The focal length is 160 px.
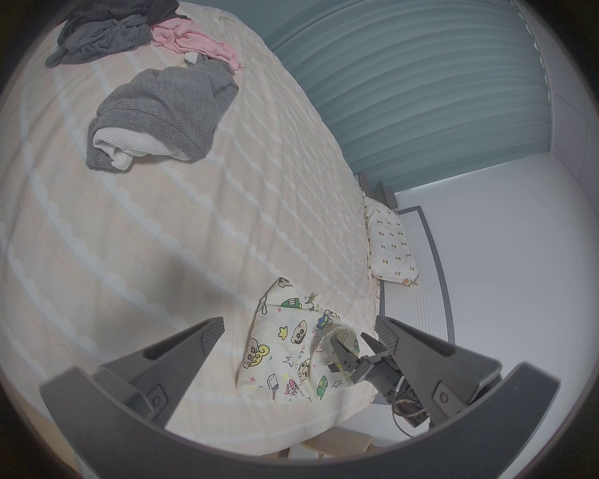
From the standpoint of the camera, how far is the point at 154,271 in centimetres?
14.5

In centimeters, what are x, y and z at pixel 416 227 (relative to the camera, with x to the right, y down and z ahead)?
(97.8, -10.0, 115.4)

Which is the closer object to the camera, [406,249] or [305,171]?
[305,171]

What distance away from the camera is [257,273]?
0.268 meters

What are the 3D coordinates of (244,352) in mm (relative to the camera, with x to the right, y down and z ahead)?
(-81, 170, 208)

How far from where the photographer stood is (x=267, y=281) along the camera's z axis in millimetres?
282

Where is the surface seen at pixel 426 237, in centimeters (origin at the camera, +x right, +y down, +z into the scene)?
(99.7, -1.7, 105.5)

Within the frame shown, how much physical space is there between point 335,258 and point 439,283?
86.2 cm

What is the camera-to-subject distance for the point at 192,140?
178 mm

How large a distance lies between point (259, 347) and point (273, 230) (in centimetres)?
20.9

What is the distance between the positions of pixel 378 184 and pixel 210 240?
5.794 ft

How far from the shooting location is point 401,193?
58.24 inches

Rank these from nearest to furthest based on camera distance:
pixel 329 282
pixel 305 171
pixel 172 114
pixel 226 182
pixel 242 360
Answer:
pixel 172 114 → pixel 242 360 → pixel 226 182 → pixel 329 282 → pixel 305 171

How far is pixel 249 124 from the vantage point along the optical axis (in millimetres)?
329

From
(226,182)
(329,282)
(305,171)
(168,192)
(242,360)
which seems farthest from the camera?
(305,171)

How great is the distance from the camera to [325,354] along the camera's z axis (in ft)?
1.001

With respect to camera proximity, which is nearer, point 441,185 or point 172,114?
point 172,114

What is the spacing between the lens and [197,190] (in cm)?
20.9

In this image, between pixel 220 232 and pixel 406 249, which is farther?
pixel 406 249

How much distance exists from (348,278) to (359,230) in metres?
0.373

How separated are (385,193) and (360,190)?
469 mm

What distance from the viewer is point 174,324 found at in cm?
14.7

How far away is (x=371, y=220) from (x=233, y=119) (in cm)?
102.7
